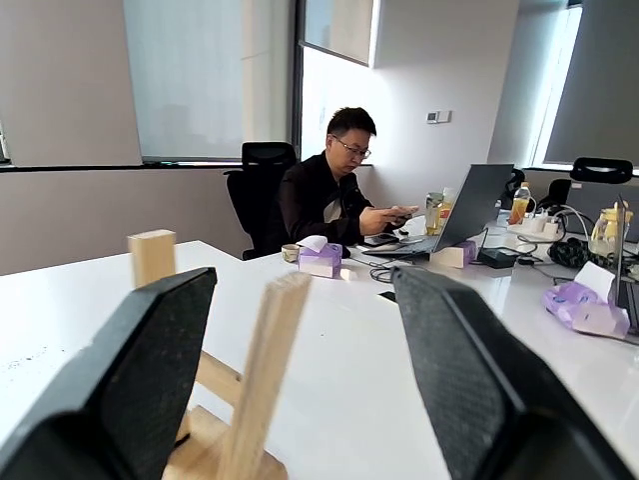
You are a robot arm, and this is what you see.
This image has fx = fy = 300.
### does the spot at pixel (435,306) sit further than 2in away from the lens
yes

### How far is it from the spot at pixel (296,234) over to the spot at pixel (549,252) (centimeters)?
79.8cm

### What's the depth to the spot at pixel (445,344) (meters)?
0.070m

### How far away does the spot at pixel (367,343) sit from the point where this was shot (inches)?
20.4in

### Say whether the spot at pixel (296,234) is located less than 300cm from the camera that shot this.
yes

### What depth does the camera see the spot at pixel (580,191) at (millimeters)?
1149mm

